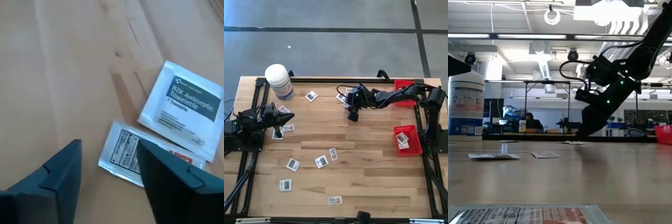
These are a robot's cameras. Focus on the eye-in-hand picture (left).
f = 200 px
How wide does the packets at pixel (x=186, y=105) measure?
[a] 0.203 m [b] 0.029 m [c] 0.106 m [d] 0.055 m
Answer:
[d] 0.055 m
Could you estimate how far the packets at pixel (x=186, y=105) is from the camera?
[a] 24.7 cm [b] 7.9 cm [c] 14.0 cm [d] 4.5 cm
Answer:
[c] 14.0 cm
